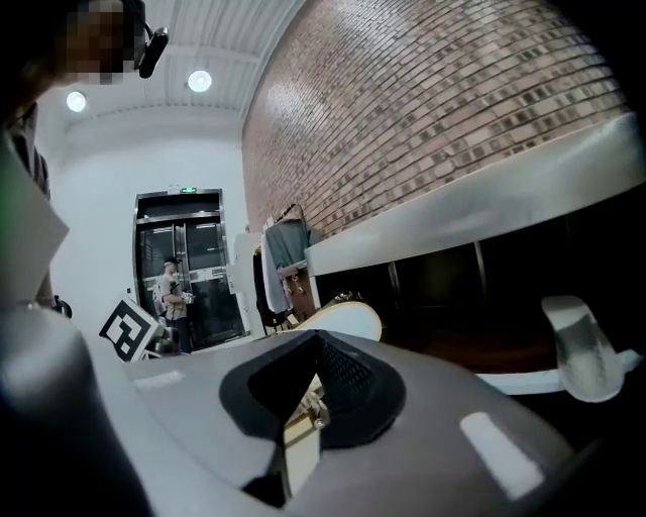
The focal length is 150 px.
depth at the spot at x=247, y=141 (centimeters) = 287.8
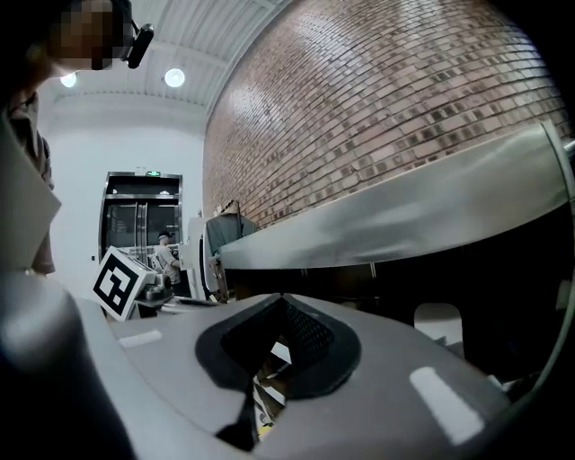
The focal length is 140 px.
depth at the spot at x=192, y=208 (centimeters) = 300.1
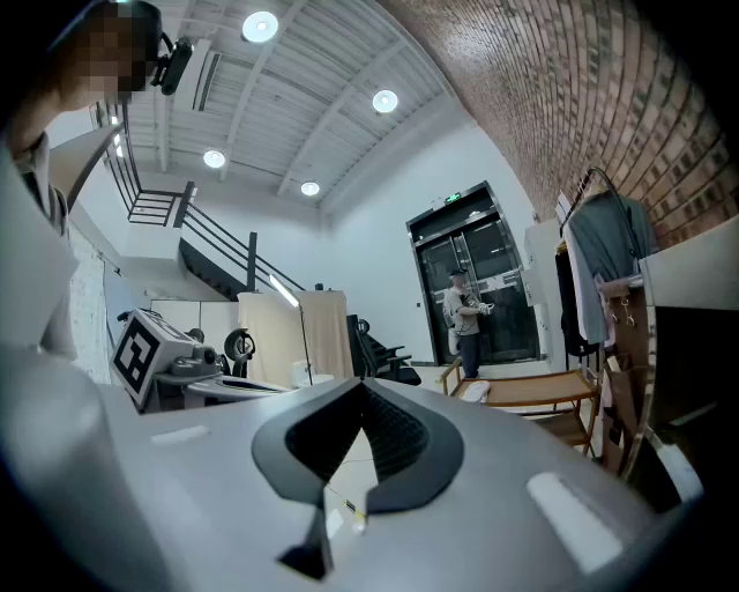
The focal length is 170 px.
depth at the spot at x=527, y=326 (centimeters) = 228.3
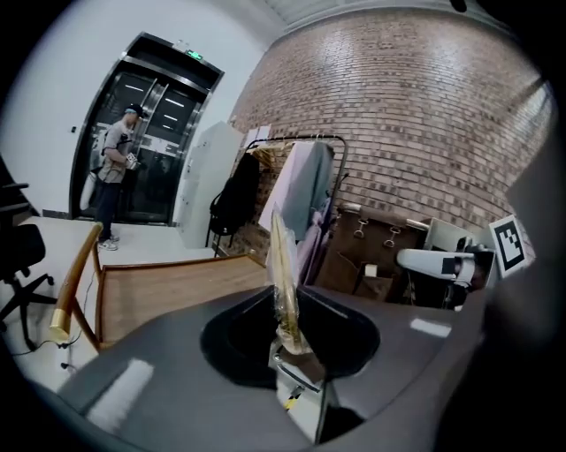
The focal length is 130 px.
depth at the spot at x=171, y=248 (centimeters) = 152.0
